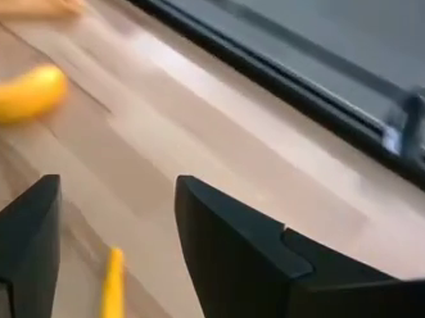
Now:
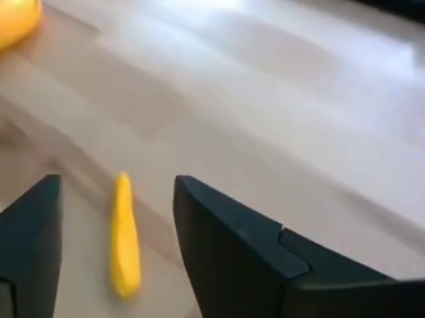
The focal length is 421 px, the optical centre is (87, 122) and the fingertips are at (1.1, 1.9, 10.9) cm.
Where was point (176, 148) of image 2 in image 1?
[161, 226]
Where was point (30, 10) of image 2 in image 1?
[56, 86]
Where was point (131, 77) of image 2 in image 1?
[132, 160]
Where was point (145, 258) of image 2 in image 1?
out of view
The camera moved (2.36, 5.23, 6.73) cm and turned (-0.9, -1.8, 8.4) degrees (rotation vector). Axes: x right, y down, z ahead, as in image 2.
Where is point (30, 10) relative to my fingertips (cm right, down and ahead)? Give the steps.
Same point in image 1: (56, 86)
Lens distortion: small
Without the rotation = (56, 86) rotated by (0.9, 1.8, -8.4) degrees = (64, 83)
Parallax in y = 83 - 10 = 73 px
Pixels from centre = 83 - 122 = -39 px
Depth = (focal length × move down - pixels from centre × move ahead) / parallax = (421 × 5.23 - (-39) × 6.73) / 73 = (2201.83 - (-262.47)) / 73 = 2464.3 / 73 = 33.8 cm
Right of the camera = (x - centre x) × depth / focal length = (30 - 87) × 33.8 / 421 = -4.6 cm
Down from the camera = (y - centre y) × depth / focal length = (10 - 122) × 33.8 / 421 = -9.0 cm
From the fingertips = (right, down, depth) - fingertips = (-4.6, -9.0, 33.8) - (1.1, 1.9, 10.9) = (-5.7, -10.9, 22.9) cm
Would the fingertips close on that exact spot? no
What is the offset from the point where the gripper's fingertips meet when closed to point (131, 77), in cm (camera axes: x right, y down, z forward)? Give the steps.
Same point in image 1: (132, 160)
Lens distortion: small
Without the rotation = (132, 160) rotated by (0.9, 1.8, -8.4) degrees = (150, 146)
Parallax in y = 146 - 77 = 69 px
Pixels from centre = 146 - 122 = 24 px
Depth = (focal length × move down - pixels from centre × move ahead) / parallax = (421 × 5.23 - 24 × 6.73) / 69 = (2201.83 - 161.52) / 69 = 2040.31 / 69 = 29.6 cm
Right of the camera = (x - centre x) × depth / focal length = (131 - 87) × 29.6 / 421 = 3.1 cm
Down from the camera = (y - centre y) × depth / focal length = (77 - 122) × 29.6 / 421 = -3.2 cm
From the fingertips = (right, down, depth) - fingertips = (3.1, -3.2, 29.6) - (1.1, 1.9, 10.9) = (2.0, -5.1, 18.7) cm
Would the fingertips close on that exact spot? no
